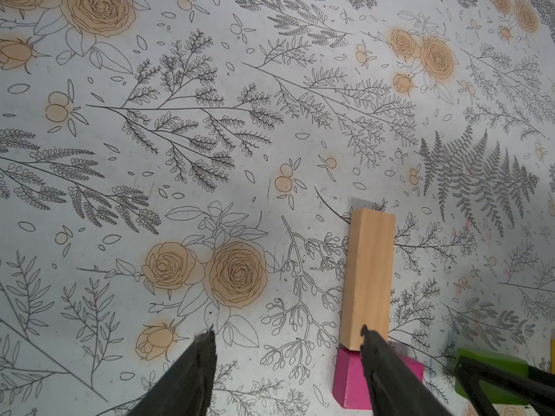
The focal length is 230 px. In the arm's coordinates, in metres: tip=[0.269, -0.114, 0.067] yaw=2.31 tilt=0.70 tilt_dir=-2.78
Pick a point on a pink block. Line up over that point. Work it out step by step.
Pink block: pixel (350, 386)
Where the gripper would land: (256, 309)
Gap right in the picture ≈ 0.058 m
Gap up in the picture ≈ -0.043 m
Picture right, in the arm's axes = (cos(yaw), sin(yaw)) = (cos(2.31), sin(2.31)) = (-0.674, 0.739)
Picture up, in the arm's axes = (-sin(yaw), cos(yaw)) = (-0.739, -0.674)
Move = gap right * picture right + gap up * picture up = 0.058 * (-0.674, 0.739) + (-0.043) * (-0.739, -0.674) = (-0.007, 0.072) m
New position = tip + move = (0.269, -0.114) + (-0.007, 0.072) = (0.262, -0.042) m
Length of the move = sqrt((-0.007)^2 + 0.072^2) = 0.072 m
Lined up before moving (within 0.02 m)? 0.072 >= 0.02, so no
